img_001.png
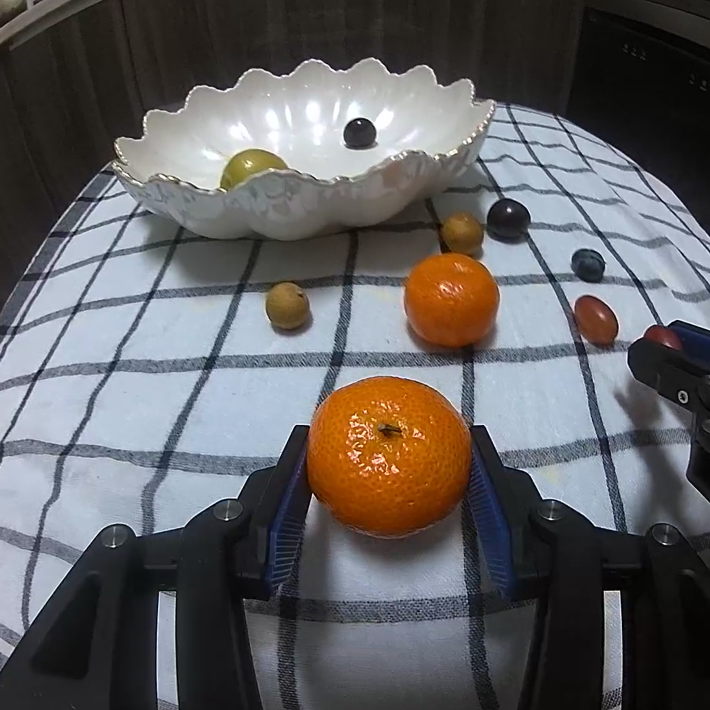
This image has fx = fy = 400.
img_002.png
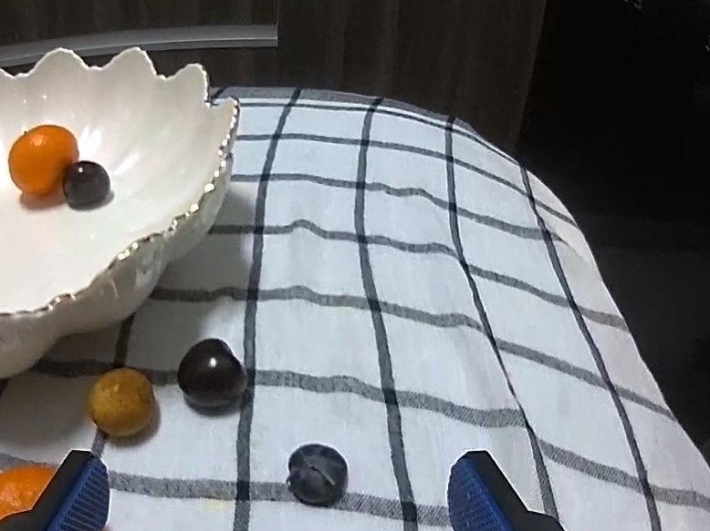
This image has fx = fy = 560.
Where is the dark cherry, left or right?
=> Left
